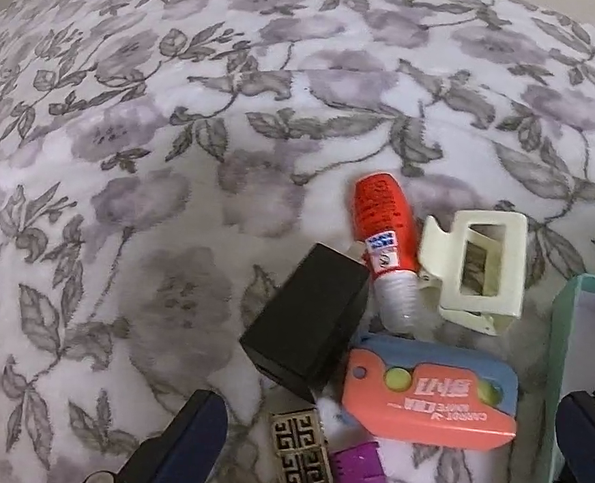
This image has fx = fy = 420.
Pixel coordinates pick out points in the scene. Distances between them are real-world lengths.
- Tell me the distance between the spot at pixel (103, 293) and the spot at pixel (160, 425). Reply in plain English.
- The direct distance between the spot at pixel (103, 293) and the spot at pixel (160, 425) works out to 3.1 inches.
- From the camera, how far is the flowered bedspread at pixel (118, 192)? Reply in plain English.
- The distance between the camera and the flowered bedspread at pixel (118, 192) comes out to 9.6 inches.
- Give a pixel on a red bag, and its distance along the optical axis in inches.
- This image doesn't seem to have a red bag in it.
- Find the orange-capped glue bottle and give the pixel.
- (384, 240)
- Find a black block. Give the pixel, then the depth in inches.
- (309, 332), 5.7 inches
